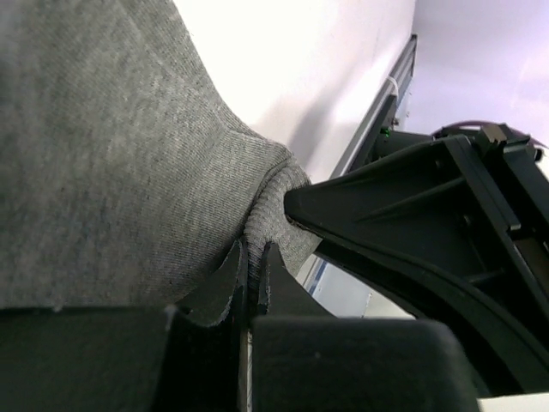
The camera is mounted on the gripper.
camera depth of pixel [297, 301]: 8.3 cm
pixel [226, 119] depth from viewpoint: 13.0 cm
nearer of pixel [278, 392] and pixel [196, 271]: pixel [278, 392]
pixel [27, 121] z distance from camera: 6.8 cm
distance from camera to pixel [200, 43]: 11.6 cm
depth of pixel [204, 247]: 13.5 cm
